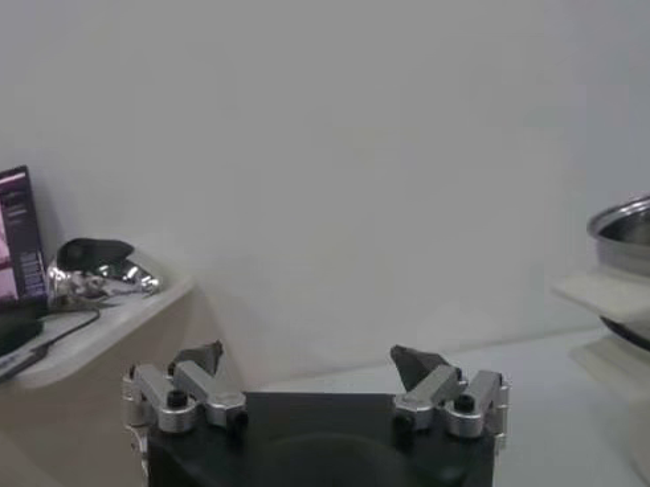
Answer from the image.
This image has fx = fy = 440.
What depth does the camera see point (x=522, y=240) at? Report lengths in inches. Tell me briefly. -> That's 27 inches.
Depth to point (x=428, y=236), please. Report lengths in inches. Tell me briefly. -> 27 inches, roughly.
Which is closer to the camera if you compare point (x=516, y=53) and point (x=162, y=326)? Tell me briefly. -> Point (x=516, y=53), it seems.
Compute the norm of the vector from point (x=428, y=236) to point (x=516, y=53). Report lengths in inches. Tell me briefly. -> ~11 inches
